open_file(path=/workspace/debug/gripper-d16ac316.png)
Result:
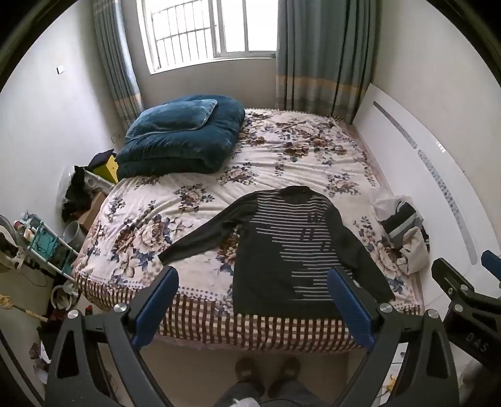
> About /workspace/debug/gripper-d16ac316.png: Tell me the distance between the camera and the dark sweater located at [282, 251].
Roughly 75.1 cm.
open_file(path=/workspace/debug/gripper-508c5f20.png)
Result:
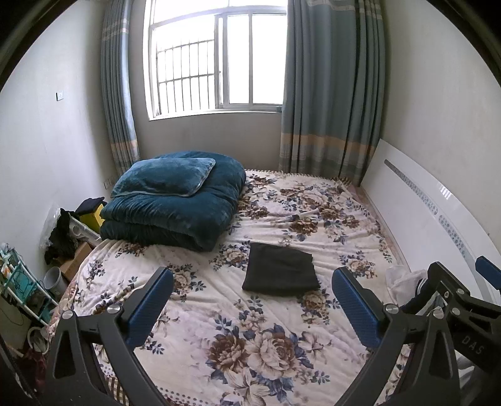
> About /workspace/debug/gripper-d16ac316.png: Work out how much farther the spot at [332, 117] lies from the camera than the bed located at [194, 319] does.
Roughly 93.3 cm.
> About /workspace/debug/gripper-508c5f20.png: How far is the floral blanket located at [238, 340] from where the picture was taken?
Roughly 53.9 cm.
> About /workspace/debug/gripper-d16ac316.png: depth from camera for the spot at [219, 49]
Roughly 134.9 cm.
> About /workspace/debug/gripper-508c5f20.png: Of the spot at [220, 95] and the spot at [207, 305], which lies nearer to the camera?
The spot at [207, 305].
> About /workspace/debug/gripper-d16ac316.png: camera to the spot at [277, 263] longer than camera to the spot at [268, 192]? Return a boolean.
False
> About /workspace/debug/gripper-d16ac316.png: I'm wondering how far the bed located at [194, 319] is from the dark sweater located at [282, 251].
Roughly 42.5 cm.
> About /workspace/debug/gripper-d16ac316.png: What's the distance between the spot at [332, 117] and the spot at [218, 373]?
Roughly 210.4 cm.
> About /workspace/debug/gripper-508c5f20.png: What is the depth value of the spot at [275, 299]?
Roughly 68.2 cm.
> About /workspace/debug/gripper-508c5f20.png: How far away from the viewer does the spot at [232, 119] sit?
Roughly 152.0 cm.
